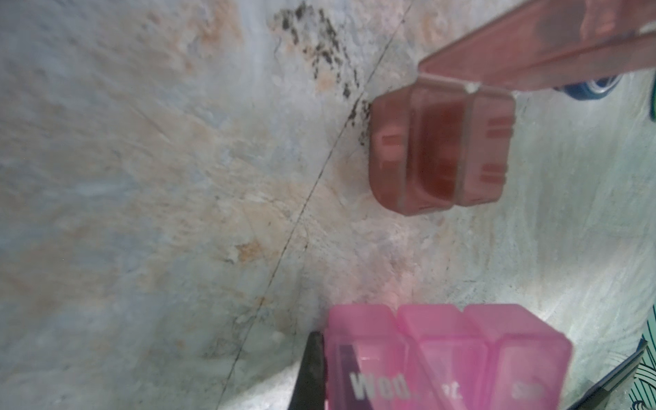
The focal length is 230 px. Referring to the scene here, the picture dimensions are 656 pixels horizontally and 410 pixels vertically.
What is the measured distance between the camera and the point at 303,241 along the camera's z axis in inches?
3.50

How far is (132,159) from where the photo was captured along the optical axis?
62 millimetres

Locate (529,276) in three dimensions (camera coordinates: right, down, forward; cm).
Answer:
(15.0, 5.0, 17.4)

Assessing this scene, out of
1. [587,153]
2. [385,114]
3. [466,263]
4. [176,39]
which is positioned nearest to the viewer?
[176,39]

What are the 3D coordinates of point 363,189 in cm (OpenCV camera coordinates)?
(1.4, -0.6, 9.6)

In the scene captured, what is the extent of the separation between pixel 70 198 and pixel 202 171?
3.1 centimetres

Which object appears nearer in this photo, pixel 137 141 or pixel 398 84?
pixel 137 141

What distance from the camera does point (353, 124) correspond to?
0.088 m

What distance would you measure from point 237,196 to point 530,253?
20.0 cm

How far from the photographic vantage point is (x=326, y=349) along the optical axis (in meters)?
0.084

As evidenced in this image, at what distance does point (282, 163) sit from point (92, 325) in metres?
0.071

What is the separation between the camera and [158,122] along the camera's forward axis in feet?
0.208

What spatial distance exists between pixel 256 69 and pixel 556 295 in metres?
0.282

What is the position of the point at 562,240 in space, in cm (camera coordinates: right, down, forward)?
(18.8, 2.6, 18.7)

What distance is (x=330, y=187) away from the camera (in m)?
0.089

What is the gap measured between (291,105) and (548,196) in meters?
0.188

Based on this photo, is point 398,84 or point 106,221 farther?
point 398,84

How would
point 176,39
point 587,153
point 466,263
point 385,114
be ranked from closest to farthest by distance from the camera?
1. point 176,39
2. point 385,114
3. point 466,263
4. point 587,153

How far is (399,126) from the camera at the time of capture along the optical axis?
0.266ft

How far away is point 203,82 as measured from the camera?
0.066 meters

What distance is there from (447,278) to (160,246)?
0.449ft

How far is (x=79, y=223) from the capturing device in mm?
60

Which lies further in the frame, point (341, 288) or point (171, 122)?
point (341, 288)
